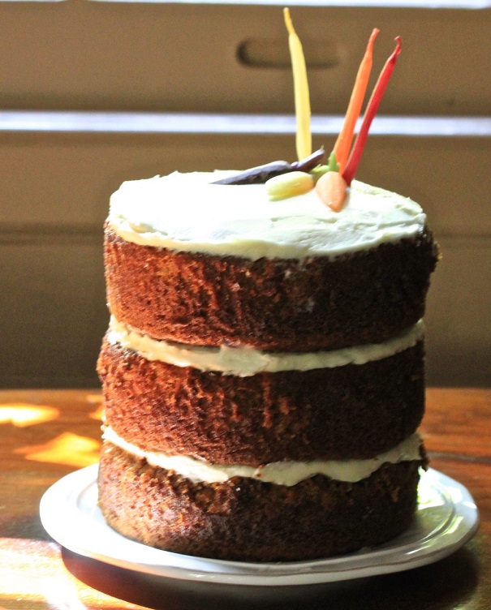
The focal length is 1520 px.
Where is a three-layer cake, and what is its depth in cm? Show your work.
Location: (260, 367)
Edges: (260, 558), (264, 185)
Apparent span = sqrt((264 - 260)^2 + (558 - 185)^2) = 373 px
Physical span: about 17.6 cm
Distance = focal length * physical span / apparent span = 1520 * 17.6 / 373 = 71.7 cm
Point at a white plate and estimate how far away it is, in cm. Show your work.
Location: (394, 555)
Edges: (46, 529), (468, 539)
Apparent span = sqrt((468 - 46)^2 + (539 - 529)^2) = 422 px
Physical span: about 20.4 cm
Distance = focal length * physical span / apparent span = 1520 * 20.4 / 422 = 73.5 cm
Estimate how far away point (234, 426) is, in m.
0.707
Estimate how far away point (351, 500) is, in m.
0.730
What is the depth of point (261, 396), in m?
0.704
